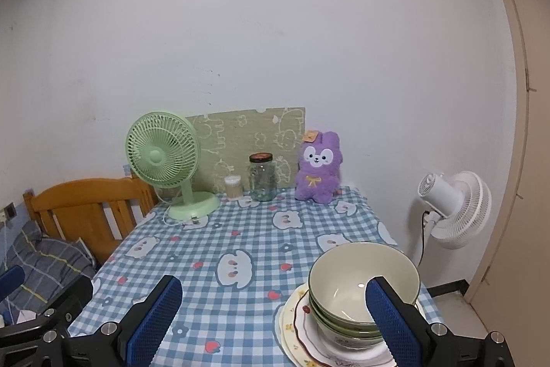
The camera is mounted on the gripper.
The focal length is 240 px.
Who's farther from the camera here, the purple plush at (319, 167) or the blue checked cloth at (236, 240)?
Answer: the purple plush
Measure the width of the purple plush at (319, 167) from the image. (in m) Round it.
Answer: about 0.13 meters
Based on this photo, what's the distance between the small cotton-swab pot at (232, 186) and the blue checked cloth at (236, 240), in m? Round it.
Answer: about 0.23 meters
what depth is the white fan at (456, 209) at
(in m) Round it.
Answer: about 0.62 meters
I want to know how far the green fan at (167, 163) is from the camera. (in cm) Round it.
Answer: about 55 centimeters
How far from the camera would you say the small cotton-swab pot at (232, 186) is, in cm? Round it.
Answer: about 74 centimeters
